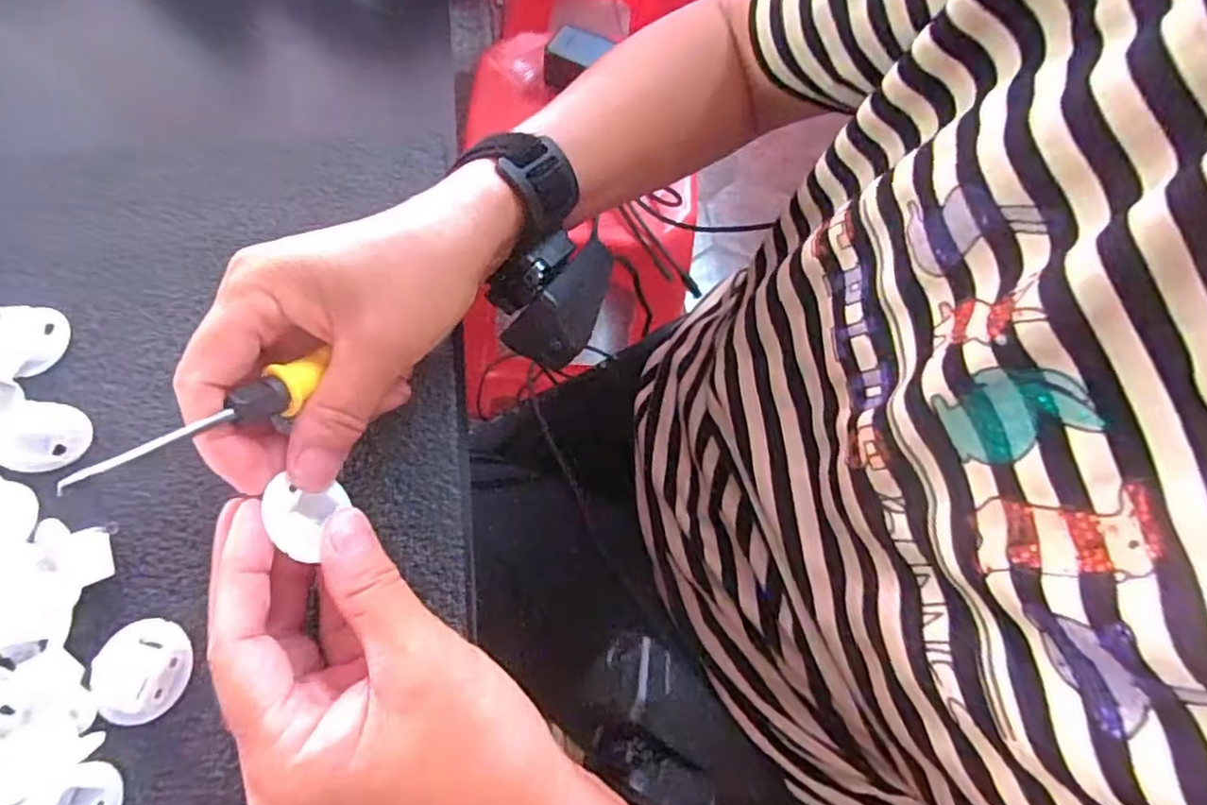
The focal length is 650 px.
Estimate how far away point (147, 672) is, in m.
0.230
